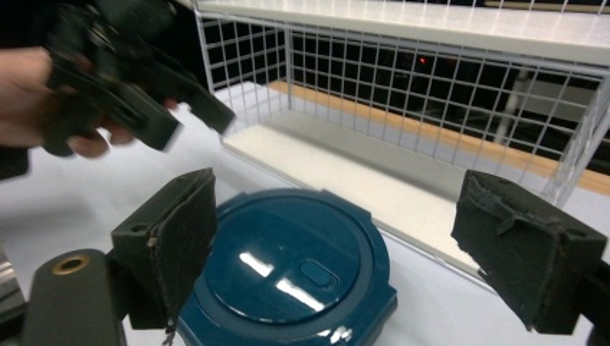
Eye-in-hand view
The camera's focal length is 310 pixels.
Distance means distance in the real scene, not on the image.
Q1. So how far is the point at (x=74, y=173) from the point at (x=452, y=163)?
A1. Straight line: 511 mm.

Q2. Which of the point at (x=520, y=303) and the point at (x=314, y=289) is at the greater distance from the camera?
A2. My answer is the point at (x=314, y=289).

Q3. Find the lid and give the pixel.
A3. (x=295, y=270)

